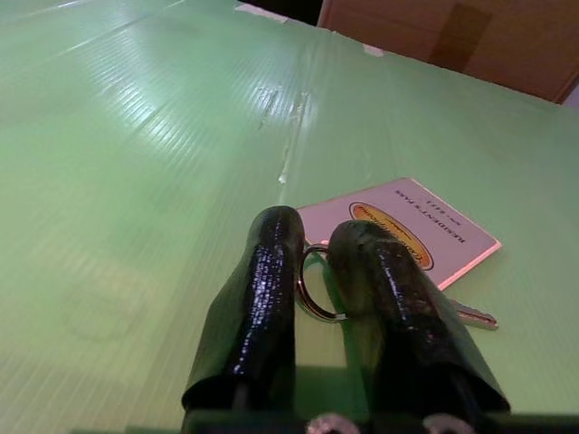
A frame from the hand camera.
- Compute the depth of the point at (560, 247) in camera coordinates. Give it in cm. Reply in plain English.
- Close to 17.6 cm.
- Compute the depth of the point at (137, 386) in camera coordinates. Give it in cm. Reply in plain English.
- Close to 8.0 cm.
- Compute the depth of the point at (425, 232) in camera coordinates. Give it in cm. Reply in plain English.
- Close to 14.7 cm.
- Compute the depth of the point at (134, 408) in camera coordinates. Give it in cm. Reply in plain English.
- Close to 7.6 cm.
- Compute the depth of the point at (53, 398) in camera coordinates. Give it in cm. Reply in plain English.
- Close to 7.5 cm.
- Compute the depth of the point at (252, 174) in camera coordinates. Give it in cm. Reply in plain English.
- Close to 15.7 cm.
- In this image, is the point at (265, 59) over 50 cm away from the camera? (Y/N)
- N
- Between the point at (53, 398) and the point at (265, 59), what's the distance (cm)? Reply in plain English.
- 27.5 cm
